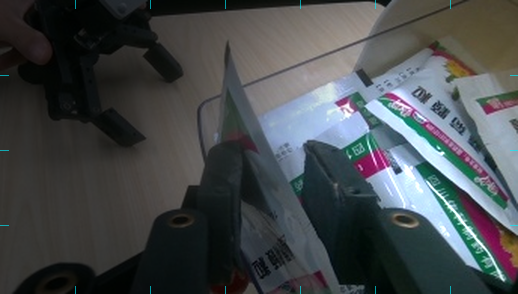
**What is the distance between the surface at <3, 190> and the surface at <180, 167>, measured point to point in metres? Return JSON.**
{"value_m": 0.134}

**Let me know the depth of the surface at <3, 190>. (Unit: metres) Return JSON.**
{"value_m": 0.237}

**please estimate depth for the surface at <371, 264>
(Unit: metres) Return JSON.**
{"value_m": 0.074}

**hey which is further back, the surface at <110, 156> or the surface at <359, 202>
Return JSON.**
{"value": "surface at <110, 156>"}

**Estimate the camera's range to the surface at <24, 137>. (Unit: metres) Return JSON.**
{"value_m": 0.269}

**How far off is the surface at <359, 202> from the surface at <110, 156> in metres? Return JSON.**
{"value_m": 0.249}

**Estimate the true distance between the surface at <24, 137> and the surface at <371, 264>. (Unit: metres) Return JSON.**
{"value_m": 0.301}

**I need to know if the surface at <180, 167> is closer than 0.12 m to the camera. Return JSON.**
{"value": false}

